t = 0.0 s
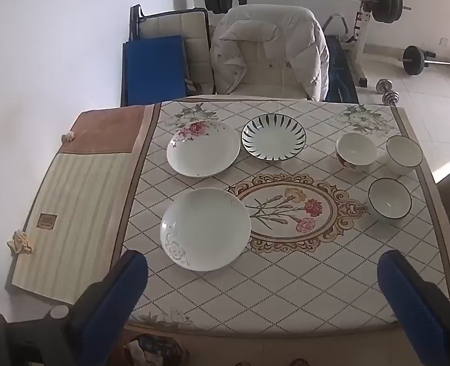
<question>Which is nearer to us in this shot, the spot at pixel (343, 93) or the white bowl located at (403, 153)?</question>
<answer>white bowl located at (403, 153)</answer>
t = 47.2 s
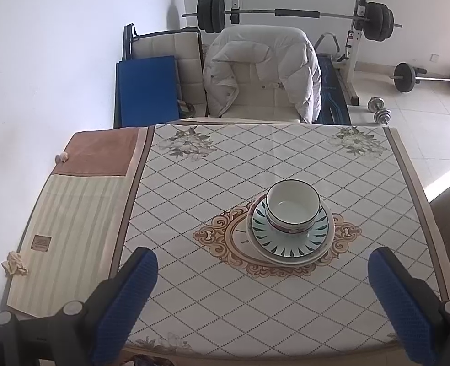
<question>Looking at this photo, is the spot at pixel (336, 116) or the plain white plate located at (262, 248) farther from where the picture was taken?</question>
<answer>spot at pixel (336, 116)</answer>
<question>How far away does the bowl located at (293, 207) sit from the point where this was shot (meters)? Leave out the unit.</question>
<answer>0.538</answer>
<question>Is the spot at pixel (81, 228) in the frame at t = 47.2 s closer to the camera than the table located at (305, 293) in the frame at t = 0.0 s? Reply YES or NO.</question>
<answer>NO</answer>
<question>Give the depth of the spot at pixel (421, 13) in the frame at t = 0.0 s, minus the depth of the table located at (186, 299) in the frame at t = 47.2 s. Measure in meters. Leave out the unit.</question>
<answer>1.083</answer>
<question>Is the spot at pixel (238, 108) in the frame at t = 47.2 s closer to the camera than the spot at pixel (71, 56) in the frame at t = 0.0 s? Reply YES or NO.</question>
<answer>NO</answer>
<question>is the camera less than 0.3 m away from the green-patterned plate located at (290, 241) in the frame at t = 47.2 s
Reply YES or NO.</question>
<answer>NO</answer>
